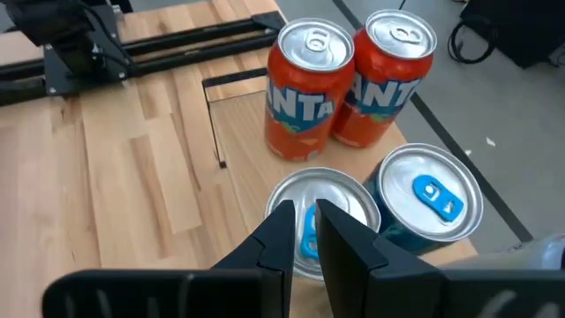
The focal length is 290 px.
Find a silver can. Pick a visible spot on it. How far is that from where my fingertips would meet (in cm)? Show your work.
Where the fingertips would meet: at (307, 210), depth ≈ 10.9 cm
Silver can: at (420, 185), depth ≈ 14.0 cm
Forward = object depth − fingertip depth = 14.0 − 10.9 = 3.1 cm
Right of the fingertips ≈ 5.8 cm
Down from the fingertips ≈ -0.7 cm
Total distance = √(forward² + right² + down²) = √(3.1² + 5.8² + (-0.7)²) = 6.6 cm
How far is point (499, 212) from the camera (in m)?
1.384
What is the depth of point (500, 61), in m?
1.931
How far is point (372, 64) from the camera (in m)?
0.211
